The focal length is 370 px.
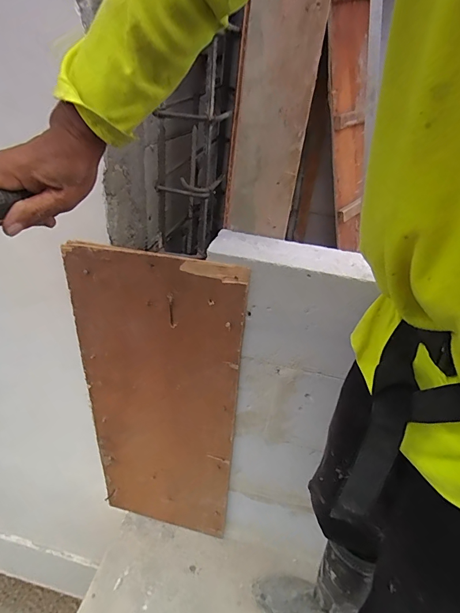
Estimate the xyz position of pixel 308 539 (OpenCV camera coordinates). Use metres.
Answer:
(0.195, 0.578, 0.912)

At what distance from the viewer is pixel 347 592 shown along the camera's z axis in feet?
2.422

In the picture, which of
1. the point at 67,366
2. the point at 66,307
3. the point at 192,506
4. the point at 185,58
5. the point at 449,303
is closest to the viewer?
the point at 449,303

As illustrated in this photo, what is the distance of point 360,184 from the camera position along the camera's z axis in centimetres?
174.4

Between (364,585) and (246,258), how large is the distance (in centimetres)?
68.9

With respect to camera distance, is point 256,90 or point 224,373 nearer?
point 256,90

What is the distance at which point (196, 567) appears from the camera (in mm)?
955

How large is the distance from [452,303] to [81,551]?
155.7cm

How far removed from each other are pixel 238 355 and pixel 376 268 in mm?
393

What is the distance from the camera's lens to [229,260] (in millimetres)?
575

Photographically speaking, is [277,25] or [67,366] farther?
[67,366]

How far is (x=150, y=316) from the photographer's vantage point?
26.16 inches

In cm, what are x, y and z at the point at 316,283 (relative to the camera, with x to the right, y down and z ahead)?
(13.4, -3.5, 56.9)

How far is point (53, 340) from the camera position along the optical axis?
0.755 meters

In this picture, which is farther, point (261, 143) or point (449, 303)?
point (261, 143)

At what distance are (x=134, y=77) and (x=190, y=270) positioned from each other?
30.9 centimetres

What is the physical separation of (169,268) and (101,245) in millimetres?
122

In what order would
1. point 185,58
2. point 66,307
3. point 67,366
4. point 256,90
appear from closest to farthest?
point 185,58, point 256,90, point 66,307, point 67,366

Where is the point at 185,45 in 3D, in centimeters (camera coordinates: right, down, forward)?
(-3.9, -22.8, 32.1)

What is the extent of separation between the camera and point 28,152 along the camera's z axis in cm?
32.6

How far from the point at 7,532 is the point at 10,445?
647 mm

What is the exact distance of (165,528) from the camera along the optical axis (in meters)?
1.022

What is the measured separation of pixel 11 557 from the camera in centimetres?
157.0
